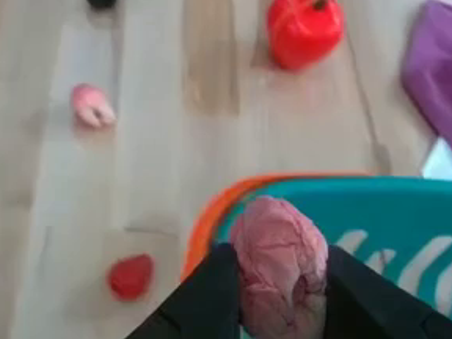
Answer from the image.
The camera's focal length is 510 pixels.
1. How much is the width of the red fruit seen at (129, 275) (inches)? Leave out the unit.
1.0
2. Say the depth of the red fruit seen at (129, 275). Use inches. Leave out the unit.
11.1
